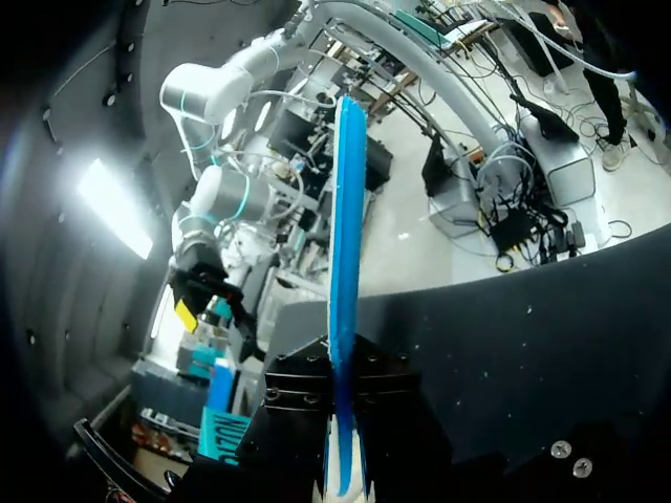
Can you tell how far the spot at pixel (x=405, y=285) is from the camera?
Looks like 131 cm.
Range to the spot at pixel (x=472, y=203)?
I'd estimate 78 cm.
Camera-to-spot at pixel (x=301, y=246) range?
The depth is 335 cm.
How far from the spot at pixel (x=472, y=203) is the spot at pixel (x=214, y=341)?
My estimate is 590 cm.
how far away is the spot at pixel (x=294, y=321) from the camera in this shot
I'd estimate 55 cm.
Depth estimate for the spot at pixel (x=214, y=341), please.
The spot at pixel (x=214, y=341) sits about 463 cm away.
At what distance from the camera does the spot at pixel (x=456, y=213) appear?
Somewhere near 85 cm.
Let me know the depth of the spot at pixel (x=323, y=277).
I'd say 232 cm.
